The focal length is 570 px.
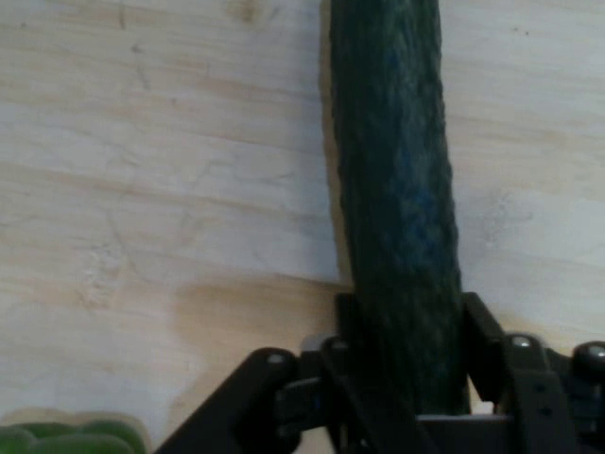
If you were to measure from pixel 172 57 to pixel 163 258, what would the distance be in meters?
0.081

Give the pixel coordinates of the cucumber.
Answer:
(398,188)

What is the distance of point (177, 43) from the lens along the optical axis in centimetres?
23.0

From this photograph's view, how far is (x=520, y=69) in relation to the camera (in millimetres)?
227

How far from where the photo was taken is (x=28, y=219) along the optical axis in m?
0.220

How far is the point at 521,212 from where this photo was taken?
0.715 ft

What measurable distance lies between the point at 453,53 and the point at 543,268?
0.297 ft

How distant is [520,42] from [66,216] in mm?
190

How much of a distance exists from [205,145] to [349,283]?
77 millimetres

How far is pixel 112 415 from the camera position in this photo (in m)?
0.209

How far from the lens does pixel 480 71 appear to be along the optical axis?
0.745ft

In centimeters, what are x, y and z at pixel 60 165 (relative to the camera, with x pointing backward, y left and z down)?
(-22.3, 9.4, -2.4)

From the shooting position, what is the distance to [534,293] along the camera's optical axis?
0.213m

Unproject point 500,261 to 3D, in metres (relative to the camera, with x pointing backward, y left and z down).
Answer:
(-0.215, -0.074, 0.013)

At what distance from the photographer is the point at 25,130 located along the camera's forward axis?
22.6 centimetres
